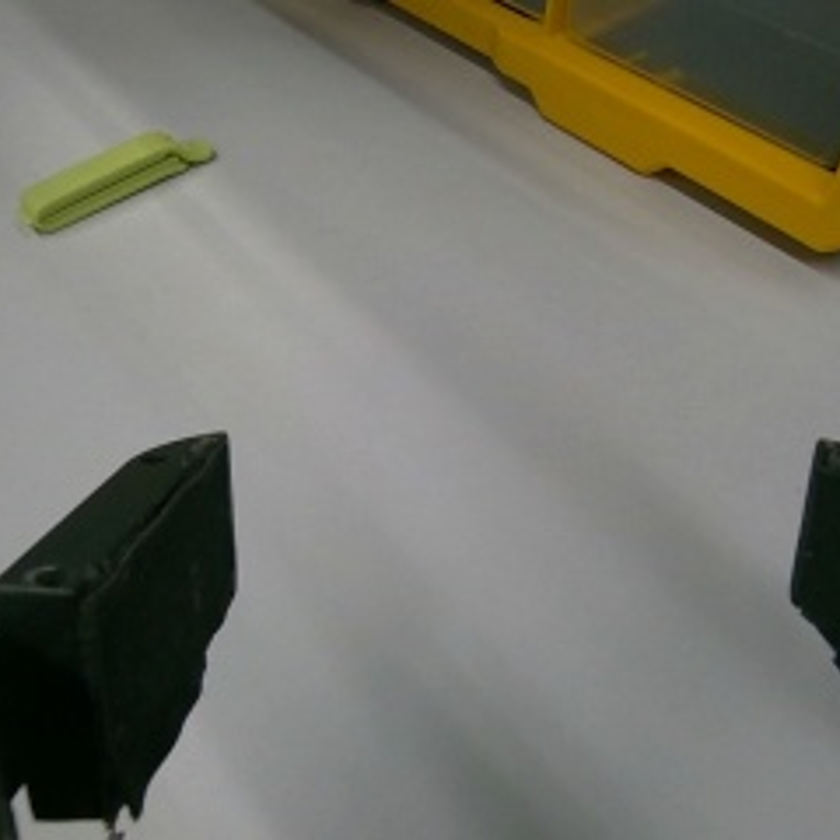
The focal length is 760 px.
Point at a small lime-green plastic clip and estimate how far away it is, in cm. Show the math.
Location: (148, 159)
Edge pixels: (22, 217), (190, 140)
Size in pixels = √((190 − 22)² + (217 − 140)²) = 185 px
Actual size ≈ 6.2 cm
Depth = focal length × actual size ÷ size in pixels = 760 × 6.2 ÷ 185 = 25.5 cm
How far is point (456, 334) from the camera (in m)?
0.219
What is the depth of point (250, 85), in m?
0.303
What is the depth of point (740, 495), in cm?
18.5
